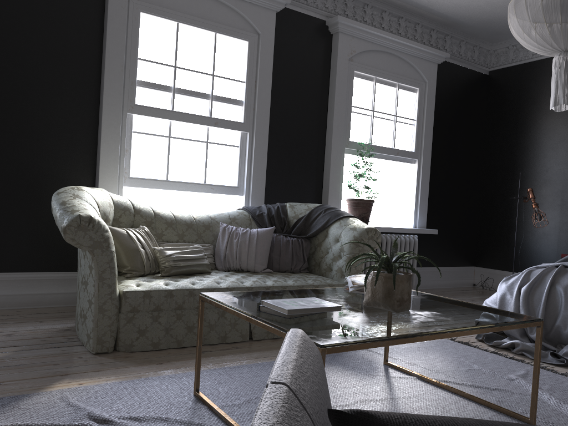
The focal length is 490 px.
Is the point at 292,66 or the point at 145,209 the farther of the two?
the point at 292,66

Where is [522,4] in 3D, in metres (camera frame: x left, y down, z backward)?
(-1.59, -1.45, -3.28)

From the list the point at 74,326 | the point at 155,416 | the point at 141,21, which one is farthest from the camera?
the point at 141,21

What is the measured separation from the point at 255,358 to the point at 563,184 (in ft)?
18.5

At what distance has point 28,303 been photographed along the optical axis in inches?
177

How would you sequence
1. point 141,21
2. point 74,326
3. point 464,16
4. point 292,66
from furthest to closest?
1. point 464,16
2. point 292,66
3. point 141,21
4. point 74,326

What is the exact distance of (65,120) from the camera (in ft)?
15.2

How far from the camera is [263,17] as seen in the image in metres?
5.55

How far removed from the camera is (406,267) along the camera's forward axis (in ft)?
8.14

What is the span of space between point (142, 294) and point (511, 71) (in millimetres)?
6845

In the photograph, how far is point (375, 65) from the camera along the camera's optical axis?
21.5ft

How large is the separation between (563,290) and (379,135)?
10.6 ft

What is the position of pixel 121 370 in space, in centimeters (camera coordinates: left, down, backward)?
(100, 90, -302)

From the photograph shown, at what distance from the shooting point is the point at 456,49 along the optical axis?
7.48 m

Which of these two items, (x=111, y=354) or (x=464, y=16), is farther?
(x=464, y=16)

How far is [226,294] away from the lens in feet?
8.77

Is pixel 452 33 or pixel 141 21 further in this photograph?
pixel 452 33

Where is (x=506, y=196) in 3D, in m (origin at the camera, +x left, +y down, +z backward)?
(-3.47, -0.42, -7.67)

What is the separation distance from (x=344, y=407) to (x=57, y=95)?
380cm

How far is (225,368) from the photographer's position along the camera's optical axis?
3.16 m

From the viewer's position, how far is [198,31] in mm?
5197

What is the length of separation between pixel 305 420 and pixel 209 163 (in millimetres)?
4935

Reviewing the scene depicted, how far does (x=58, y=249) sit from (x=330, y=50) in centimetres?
400
